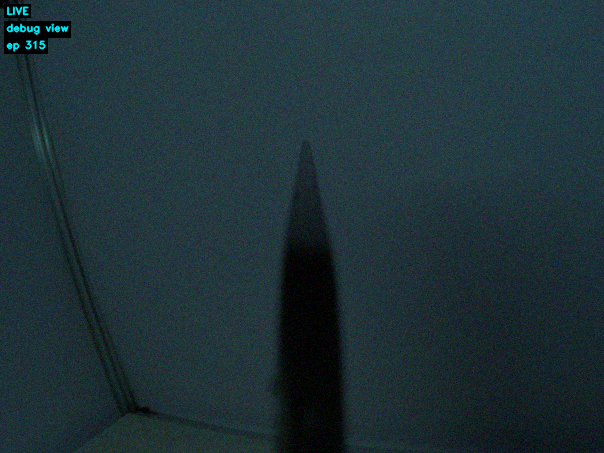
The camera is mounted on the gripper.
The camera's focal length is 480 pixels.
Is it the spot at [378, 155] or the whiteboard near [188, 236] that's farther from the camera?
whiteboard near [188, 236]
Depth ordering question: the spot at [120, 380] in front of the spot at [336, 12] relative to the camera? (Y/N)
N
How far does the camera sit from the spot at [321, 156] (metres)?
0.667
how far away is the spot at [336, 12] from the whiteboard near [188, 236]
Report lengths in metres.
0.444
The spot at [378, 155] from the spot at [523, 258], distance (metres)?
0.226
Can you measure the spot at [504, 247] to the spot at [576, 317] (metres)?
0.128
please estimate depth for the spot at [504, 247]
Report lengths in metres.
0.577
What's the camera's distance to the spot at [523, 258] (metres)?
0.569
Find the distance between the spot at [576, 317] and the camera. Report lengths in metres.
0.553
